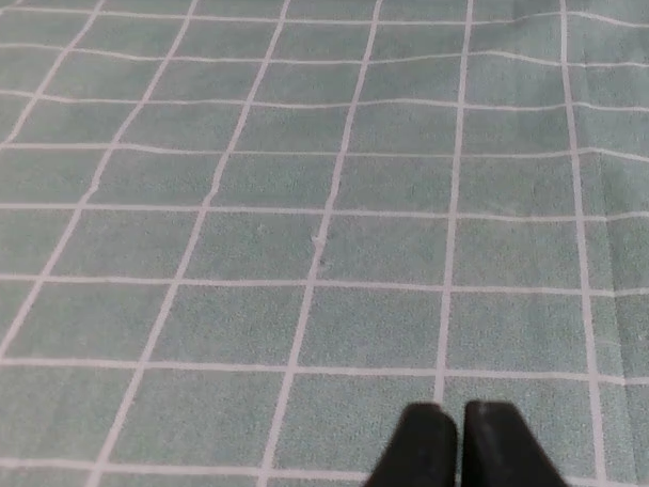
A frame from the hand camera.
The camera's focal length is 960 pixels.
Determine whether the spot at column 131, row 77 is located at a distance greater than 1100 mm from the camera. -> No
How distant is the spot at column 131, row 77 from the spot at column 588, row 470? -> 291 mm
Pick the nearer of the spot at column 642, row 10 and the spot at column 391, row 460. -> The spot at column 391, row 460
I need to know: is the spot at column 588, row 470 over 130 mm from the camera? -> Yes
The spot at column 267, row 375 and the spot at column 262, row 195: which is further from the camera? -> The spot at column 262, row 195
Checking: how far is the spot at column 362, row 139 from the spot at column 262, row 195? -> 53 mm
How far apart, point to point, are the spot at column 642, row 10 and the spot at column 391, row 460? -> 432 mm
